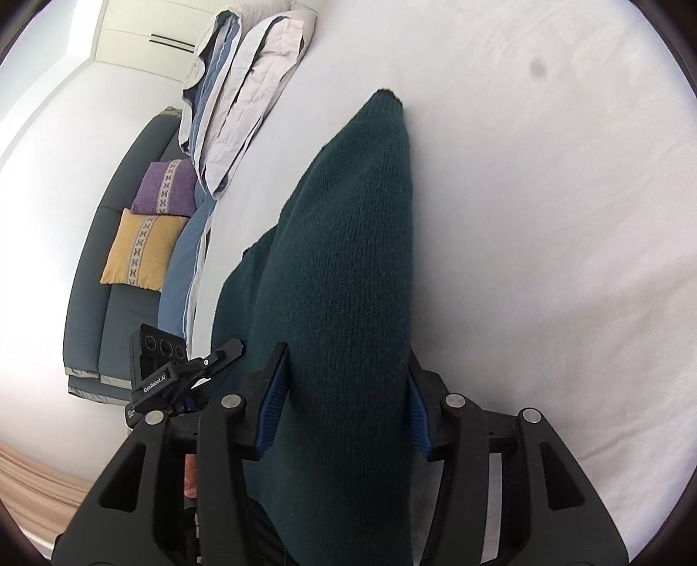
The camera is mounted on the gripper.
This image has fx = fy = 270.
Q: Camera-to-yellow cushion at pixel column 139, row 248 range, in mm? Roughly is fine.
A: about 883 mm
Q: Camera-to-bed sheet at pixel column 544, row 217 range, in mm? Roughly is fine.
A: about 99 mm
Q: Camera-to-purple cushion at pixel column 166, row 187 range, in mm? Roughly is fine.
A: about 1001 mm
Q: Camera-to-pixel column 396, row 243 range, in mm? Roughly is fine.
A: about 119 mm
